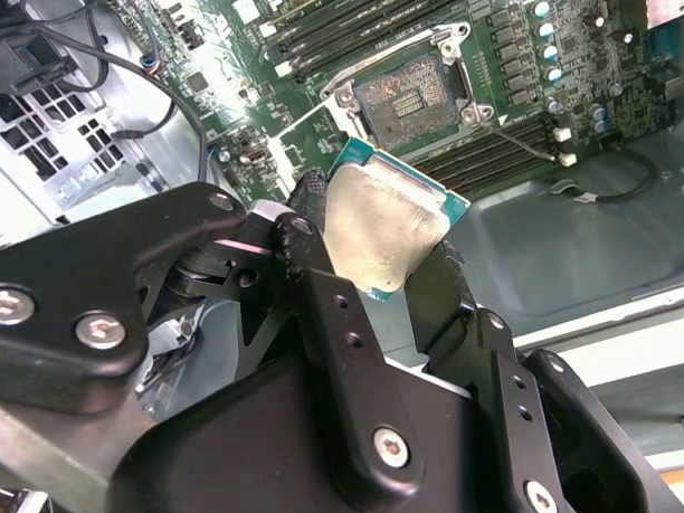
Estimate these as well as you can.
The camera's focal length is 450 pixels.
Which is closer: the point at (x=480, y=130), the cpu at (x=388, y=231)? The cpu at (x=388, y=231)
Is it more than 20 cm from the camera to the thin locking lever at (x=534, y=151)? Yes or no? Yes
When you look at this picture and think about how far things are from the camera, which would you say is nearer, the point at (x=149, y=220) or the point at (x=545, y=183)? The point at (x=149, y=220)
How far away from the viewer does the point at (x=304, y=64) sit? In centimetres, please. 28.2 cm
how far is it the thin locking lever at (x=534, y=151) to the cpu at (x=388, y=231)
In centimetres, please. 21.4 cm
How far off is the point at (x=558, y=198) from whoever took this picture? In centimetres, please. 30.7 cm
What distance is there between the point at (x=480, y=130) and the point at (x=521, y=442)? In centimetres, please. 26.7 cm
